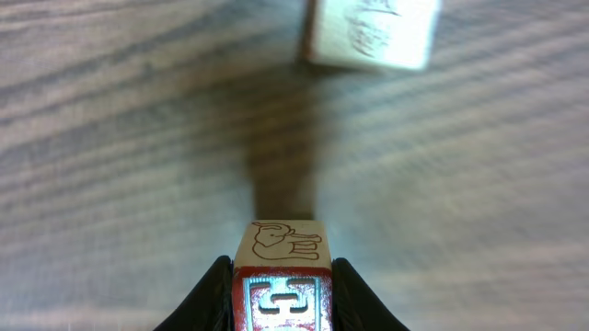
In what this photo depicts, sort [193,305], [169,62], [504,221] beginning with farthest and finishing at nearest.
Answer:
[504,221], [169,62], [193,305]

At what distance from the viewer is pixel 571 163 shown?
124 mm

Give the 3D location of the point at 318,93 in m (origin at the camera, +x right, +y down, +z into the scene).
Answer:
(0.010, -0.027, 0.114)

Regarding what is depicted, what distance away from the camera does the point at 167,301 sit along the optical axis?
0.464ft

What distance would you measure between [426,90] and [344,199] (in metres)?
0.05

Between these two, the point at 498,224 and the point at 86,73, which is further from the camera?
the point at 498,224

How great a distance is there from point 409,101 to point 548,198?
7.8cm

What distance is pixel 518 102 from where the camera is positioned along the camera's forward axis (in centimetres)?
11.6

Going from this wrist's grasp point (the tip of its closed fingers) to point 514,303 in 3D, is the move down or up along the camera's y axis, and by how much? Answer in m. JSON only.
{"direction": "down", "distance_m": 0.034}

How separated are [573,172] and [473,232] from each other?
0.154ft

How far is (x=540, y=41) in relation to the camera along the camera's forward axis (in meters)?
0.11

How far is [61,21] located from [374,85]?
11.5 cm

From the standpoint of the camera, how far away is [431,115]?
11.7cm

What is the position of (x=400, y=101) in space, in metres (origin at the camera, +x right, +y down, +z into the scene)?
(0.042, -0.024, 0.115)

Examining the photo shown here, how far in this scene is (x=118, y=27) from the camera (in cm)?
10.6

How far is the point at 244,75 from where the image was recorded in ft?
0.37

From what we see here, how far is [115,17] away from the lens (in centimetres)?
10.5

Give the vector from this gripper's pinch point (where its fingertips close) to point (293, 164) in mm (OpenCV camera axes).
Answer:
(1, -35, 27)

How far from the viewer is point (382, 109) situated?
11.6 cm

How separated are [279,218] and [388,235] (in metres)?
0.05

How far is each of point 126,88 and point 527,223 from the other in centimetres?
17.8

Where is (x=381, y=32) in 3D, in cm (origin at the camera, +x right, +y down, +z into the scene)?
(2.4, -3.6, 8.1)

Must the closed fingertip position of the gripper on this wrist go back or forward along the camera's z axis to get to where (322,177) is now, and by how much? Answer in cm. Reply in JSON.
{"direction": "forward", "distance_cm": 2.9}

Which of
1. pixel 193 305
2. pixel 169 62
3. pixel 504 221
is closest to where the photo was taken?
pixel 193 305

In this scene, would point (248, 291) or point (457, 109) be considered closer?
point (248, 291)

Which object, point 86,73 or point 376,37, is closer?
point 376,37

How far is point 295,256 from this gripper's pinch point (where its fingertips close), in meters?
0.01
